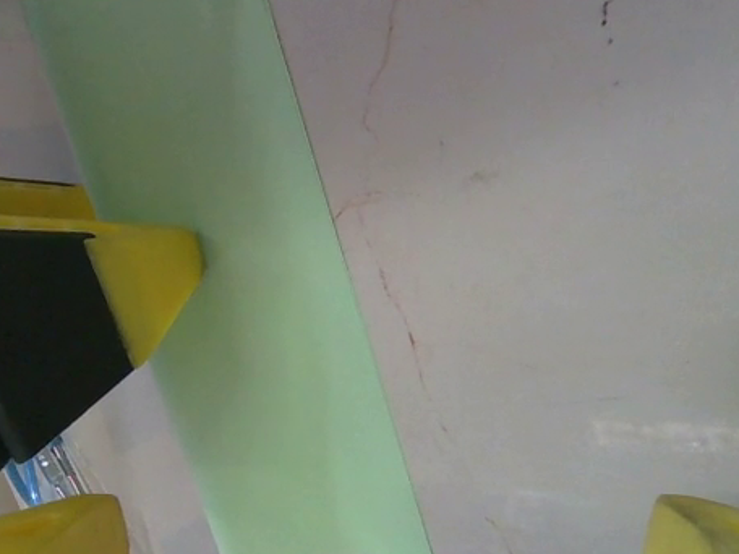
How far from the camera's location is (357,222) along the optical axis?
15.1cm

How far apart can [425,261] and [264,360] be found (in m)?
0.082

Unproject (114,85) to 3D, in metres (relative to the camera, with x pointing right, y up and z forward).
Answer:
(-0.085, 0.064, 0.215)

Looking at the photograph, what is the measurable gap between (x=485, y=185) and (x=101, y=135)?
167 mm

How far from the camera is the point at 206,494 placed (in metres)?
0.274

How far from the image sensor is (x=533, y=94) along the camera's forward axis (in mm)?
109

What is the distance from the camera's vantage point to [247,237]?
0.186 m

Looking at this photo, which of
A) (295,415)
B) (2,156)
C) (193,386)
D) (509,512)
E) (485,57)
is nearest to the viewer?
(485,57)

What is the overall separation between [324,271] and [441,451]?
2.12 inches

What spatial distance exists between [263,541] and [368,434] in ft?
0.343

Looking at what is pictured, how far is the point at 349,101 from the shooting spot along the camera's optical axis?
14.1cm

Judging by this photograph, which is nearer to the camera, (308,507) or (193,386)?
(308,507)

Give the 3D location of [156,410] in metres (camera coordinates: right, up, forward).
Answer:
(-0.095, -0.060, 0.283)

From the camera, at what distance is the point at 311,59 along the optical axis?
145 millimetres

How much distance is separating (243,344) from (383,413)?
6.2 centimetres

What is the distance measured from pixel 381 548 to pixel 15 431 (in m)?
0.105

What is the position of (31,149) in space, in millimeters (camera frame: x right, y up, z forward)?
(-153, 58, 291)

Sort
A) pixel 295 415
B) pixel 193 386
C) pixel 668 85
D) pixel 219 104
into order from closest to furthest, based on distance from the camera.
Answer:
pixel 668 85 < pixel 219 104 < pixel 295 415 < pixel 193 386

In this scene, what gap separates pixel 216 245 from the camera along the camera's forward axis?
0.200m

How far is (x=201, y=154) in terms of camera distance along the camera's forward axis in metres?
0.189

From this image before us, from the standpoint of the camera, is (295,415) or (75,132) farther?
(75,132)

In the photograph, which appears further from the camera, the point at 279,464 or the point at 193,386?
the point at 193,386

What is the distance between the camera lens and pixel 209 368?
9.11 inches
